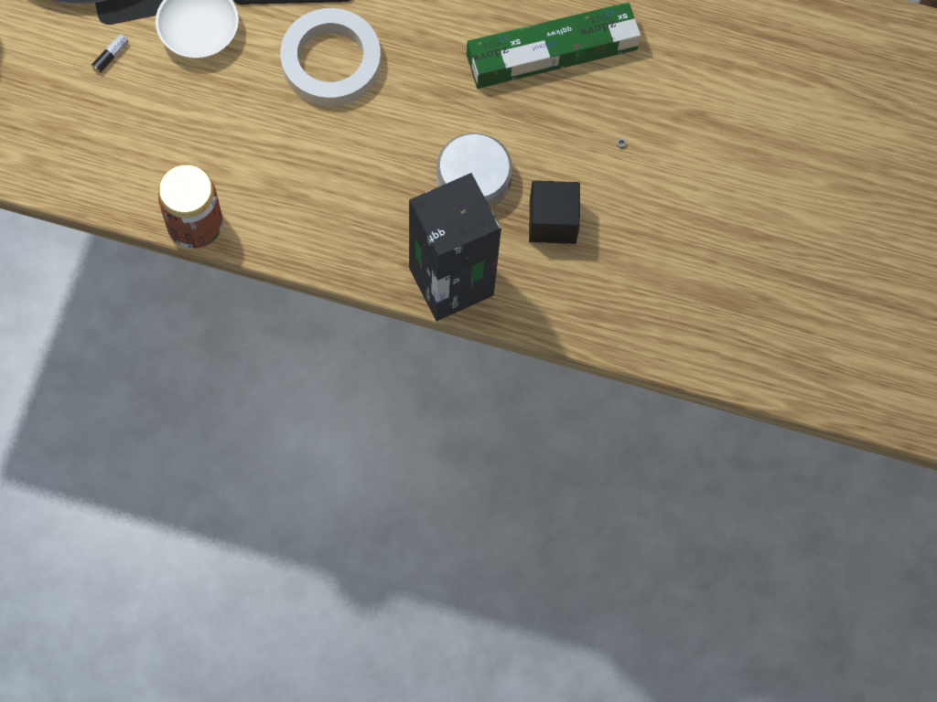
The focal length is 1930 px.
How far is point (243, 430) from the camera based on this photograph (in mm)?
2710

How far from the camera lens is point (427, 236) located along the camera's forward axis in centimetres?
194.7

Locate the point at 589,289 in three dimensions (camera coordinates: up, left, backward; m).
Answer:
(0.069, -0.135, -2.140)

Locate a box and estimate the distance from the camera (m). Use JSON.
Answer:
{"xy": [553, 45], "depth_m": 2.197}

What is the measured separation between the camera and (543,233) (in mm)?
2130

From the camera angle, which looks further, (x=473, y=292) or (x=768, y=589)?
(x=768, y=589)

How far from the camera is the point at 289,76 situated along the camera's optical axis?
2189 millimetres

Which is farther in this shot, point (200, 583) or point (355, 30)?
point (200, 583)

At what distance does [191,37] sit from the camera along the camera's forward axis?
7.293ft

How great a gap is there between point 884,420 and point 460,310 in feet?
1.570

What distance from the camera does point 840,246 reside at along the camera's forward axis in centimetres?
216.5

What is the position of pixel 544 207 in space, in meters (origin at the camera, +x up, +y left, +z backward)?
(0.158, -0.084, -2.113)

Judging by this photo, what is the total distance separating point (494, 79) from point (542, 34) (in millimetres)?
75

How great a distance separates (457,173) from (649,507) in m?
0.737

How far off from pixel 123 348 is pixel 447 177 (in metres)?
0.788

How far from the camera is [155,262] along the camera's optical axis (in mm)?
2789

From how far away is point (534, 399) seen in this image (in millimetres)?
2737

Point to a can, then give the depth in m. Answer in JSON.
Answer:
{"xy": [478, 161], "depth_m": 2.149}
